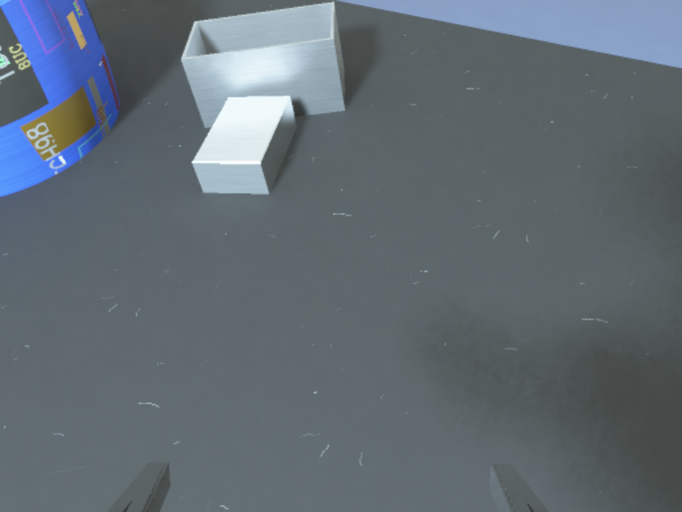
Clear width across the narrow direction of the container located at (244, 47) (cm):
5.6
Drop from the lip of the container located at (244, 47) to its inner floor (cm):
5.6
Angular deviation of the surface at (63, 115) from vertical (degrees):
5
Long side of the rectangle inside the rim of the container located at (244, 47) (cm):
10.6
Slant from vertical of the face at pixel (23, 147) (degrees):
6
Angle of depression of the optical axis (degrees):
45
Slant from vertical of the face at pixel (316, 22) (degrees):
0
